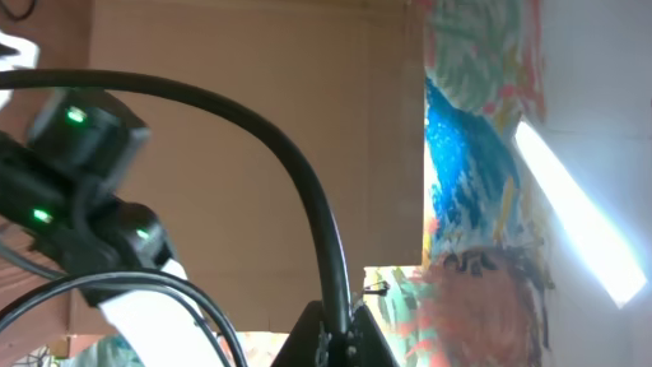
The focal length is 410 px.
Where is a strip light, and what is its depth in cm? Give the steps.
Pixel: (604, 250)
Opposite edges: (561, 221), (589, 199)
Span in pixels = sqrt((589 - 561)^2 + (221 - 199)^2) = 36 px
Real span: about 15.6 cm
Distance from the camera = focal length * real span / span in pixels = 410 * 15.6 / 36 = 177.7 cm
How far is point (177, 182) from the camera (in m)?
0.926
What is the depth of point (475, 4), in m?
2.487
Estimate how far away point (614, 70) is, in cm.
216.6
